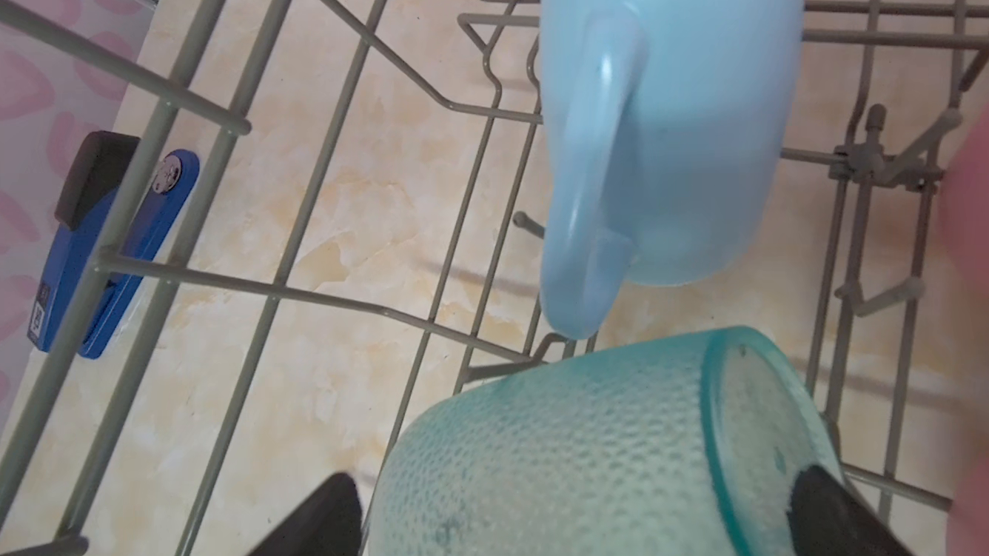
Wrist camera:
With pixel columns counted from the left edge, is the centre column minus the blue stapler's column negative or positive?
positive
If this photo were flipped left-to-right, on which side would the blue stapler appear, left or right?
right
